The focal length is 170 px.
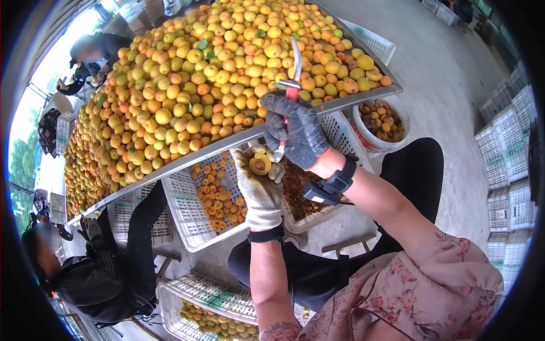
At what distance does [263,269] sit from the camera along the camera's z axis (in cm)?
28.1

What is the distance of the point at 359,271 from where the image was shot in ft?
1.114

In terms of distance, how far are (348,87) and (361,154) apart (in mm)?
254

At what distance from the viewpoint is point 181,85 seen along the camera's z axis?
1.445 feet

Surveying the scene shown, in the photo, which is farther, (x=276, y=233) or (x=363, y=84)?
(x=363, y=84)

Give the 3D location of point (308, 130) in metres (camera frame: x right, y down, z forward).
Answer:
(0.044, -0.044, 0.234)

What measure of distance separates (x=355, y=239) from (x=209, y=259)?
728mm

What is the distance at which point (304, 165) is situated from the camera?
0.262 metres

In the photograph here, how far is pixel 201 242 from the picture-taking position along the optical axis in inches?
24.57

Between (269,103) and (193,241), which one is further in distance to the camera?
(193,241)

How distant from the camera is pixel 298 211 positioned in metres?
0.742

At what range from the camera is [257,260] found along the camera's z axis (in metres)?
0.287

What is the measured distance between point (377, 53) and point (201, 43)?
99.5 cm

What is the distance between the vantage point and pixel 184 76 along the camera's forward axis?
438 millimetres

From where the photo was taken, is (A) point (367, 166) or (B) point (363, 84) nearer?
(B) point (363, 84)

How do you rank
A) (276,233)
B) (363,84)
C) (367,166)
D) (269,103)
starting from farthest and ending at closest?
(367,166), (363,84), (276,233), (269,103)

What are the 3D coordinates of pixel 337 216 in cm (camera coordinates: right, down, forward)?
(28.4, 25.3, 74.7)

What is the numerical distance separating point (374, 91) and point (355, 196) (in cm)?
32.5

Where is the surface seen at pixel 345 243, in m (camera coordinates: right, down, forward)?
(0.322, 0.377, 0.703)

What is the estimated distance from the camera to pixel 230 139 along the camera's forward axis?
419 millimetres

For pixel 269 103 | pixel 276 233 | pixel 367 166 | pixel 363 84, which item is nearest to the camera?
pixel 269 103

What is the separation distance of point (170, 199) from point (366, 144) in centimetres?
83.9

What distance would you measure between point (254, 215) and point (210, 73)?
416mm
